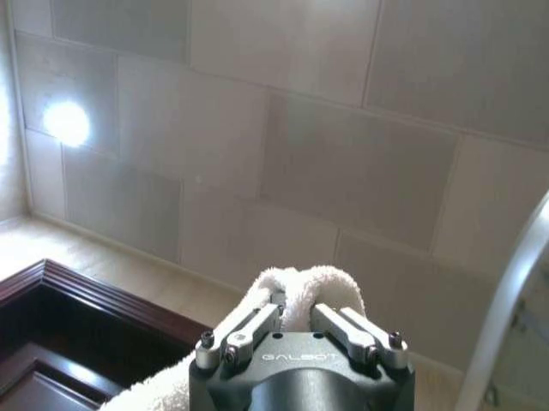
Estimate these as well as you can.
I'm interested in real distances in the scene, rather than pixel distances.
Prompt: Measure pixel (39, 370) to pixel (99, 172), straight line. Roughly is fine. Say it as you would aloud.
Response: Fifty-eight centimetres.

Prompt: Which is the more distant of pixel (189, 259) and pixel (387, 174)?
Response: Pixel (189, 259).

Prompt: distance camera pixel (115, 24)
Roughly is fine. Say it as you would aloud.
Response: One hundred two centimetres.

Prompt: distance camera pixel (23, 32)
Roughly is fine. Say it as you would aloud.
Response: One hundred thirteen centimetres.

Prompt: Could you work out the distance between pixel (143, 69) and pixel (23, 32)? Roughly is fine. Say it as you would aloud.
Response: Fifty-six centimetres.

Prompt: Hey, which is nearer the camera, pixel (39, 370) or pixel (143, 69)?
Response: Pixel (39, 370).

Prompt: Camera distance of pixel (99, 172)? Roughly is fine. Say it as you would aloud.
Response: One hundred seventeen centimetres.

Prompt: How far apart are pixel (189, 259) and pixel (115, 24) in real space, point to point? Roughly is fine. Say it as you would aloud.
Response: Seventy-one centimetres.

